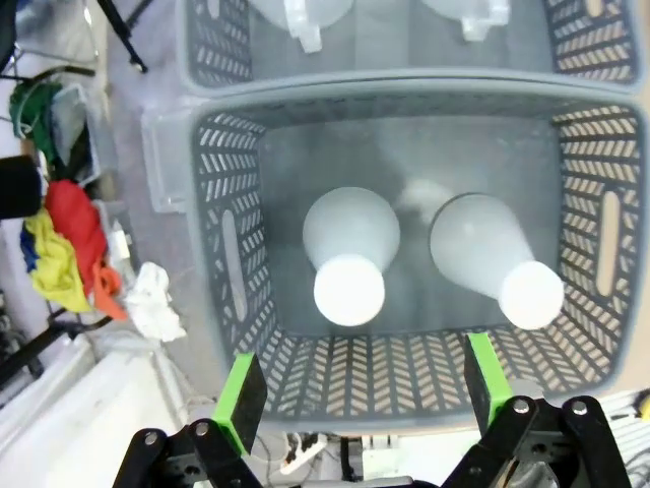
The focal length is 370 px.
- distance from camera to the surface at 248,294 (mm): 288
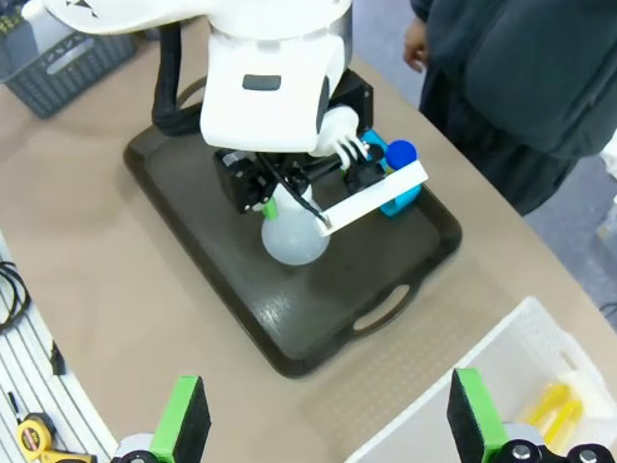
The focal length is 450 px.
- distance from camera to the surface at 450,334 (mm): 531
